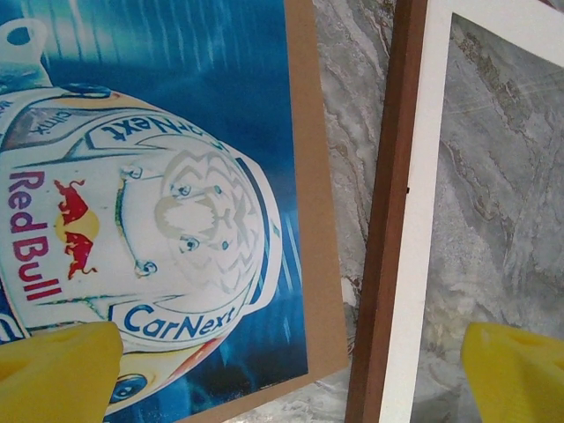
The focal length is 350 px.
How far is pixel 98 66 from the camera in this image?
149 mm

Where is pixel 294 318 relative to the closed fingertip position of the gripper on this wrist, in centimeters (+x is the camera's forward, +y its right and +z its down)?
(10.5, 0.4, 2.6)

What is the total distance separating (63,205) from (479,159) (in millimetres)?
305

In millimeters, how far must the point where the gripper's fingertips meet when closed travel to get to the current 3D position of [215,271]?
90

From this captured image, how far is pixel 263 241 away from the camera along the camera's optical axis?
0.617 ft

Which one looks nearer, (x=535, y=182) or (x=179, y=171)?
(x=179, y=171)

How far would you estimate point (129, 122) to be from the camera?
15.5 cm

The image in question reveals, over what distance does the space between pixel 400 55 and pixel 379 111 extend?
0.137 ft

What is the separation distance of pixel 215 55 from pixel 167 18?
0.088 feet

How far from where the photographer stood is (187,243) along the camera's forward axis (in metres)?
0.168

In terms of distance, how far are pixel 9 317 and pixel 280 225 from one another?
0.412 feet

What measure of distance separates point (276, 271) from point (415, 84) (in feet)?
0.525

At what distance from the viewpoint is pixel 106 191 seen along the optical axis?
0.492ft

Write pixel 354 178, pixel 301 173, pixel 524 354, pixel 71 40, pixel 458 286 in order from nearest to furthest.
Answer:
1. pixel 524 354
2. pixel 71 40
3. pixel 301 173
4. pixel 354 178
5. pixel 458 286

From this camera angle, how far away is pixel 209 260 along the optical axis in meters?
0.173

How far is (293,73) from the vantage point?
199mm

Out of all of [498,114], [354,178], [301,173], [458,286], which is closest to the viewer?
[301,173]

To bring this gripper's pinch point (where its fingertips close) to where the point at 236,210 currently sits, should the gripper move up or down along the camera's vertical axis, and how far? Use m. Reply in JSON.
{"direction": "up", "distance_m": 0.036}

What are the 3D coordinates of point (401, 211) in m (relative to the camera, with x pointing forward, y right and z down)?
(0.225, 0.075, 0.000)

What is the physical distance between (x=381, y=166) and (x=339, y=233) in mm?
54

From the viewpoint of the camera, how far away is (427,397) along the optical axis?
0.259 metres

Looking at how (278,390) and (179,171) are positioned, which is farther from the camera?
(278,390)

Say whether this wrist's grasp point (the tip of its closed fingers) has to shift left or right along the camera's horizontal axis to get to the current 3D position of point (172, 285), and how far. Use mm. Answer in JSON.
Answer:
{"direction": "left", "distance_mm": 55}

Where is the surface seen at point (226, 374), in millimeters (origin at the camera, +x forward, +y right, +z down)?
(177, -31, 83)

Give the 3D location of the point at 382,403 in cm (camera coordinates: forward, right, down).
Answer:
(22.5, 6.3, 12.5)

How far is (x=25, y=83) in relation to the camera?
0.136 metres

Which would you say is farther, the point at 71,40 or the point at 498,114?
the point at 498,114
